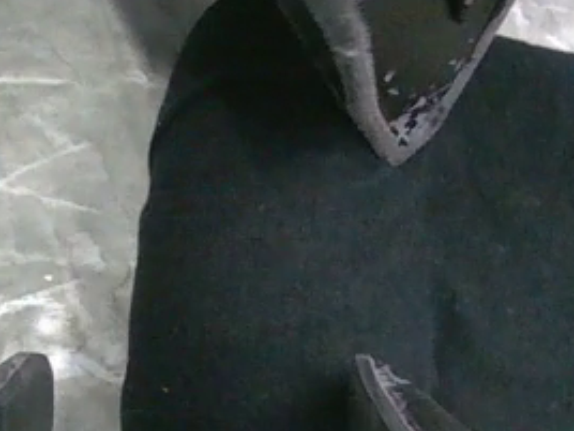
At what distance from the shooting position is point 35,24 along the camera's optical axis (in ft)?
0.579

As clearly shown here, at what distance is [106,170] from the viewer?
7.05 inches

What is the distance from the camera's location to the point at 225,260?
0.158 meters

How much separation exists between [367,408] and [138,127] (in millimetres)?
85

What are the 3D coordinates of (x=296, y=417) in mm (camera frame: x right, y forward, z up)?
(1, 156, -34)

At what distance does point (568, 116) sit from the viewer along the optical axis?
0.694ft

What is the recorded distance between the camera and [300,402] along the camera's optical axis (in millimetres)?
157

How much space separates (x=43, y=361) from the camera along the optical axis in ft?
0.500

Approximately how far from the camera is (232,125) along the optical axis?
0.167 meters

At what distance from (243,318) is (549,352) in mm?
75

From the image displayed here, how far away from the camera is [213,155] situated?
0.540ft

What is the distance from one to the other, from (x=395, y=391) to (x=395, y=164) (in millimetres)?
64

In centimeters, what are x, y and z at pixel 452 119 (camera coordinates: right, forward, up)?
(3.4, 19.8, 2.0)

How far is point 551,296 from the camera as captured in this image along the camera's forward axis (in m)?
0.200

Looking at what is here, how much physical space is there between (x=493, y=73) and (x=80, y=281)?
0.327 ft

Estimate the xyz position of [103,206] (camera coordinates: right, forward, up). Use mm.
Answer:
(-35, 178, 2)
